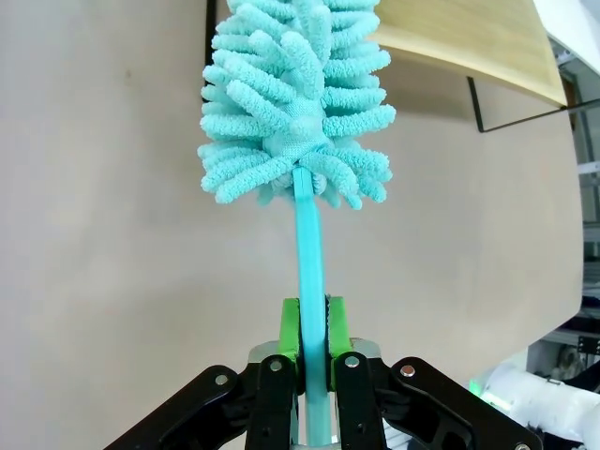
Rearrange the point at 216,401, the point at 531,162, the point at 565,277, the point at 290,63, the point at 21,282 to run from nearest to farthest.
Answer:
1. the point at 216,401
2. the point at 290,63
3. the point at 21,282
4. the point at 531,162
5. the point at 565,277

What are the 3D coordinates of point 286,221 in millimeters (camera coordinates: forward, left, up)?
(341, 20, 19)

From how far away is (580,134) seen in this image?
2072mm

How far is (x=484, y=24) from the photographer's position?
0.247 m

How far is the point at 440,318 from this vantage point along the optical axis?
419mm

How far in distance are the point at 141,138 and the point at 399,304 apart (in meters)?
0.339

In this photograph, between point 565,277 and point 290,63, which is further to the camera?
point 565,277

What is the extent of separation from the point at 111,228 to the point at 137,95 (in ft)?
0.433

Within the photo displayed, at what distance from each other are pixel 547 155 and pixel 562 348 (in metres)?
2.790

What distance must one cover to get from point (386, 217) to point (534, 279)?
1.165 ft

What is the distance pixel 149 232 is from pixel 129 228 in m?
0.019

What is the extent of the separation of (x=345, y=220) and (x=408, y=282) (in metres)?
0.114

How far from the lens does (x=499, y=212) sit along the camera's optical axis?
0.464 metres

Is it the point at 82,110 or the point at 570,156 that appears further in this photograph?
the point at 570,156

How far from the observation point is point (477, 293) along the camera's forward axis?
0.447m

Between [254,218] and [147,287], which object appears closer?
[147,287]

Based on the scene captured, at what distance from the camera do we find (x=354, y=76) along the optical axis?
0.423 ft

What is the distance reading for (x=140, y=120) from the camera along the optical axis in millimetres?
286

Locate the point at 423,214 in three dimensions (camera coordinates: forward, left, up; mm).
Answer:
(404, -145, 33)

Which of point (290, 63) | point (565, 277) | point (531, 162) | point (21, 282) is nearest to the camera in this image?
point (290, 63)

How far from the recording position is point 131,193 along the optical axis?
285mm

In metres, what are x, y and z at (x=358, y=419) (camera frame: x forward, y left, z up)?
(0.079, -0.013, -0.046)

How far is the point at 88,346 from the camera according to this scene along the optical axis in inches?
10.59
